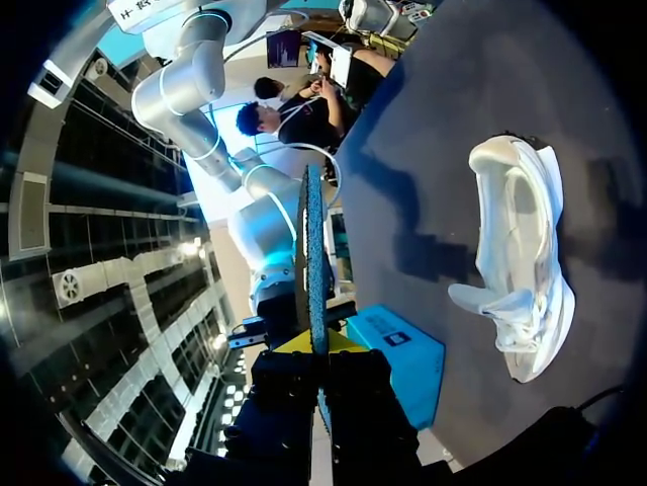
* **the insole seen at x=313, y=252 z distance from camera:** 8.8 cm.
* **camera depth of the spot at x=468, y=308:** 12.9 cm.
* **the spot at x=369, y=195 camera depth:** 67.5 cm.
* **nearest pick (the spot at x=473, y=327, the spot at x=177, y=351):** The spot at x=473, y=327.
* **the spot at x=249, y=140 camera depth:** 154.1 cm.
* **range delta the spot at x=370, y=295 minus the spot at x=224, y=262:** -148.0 cm.
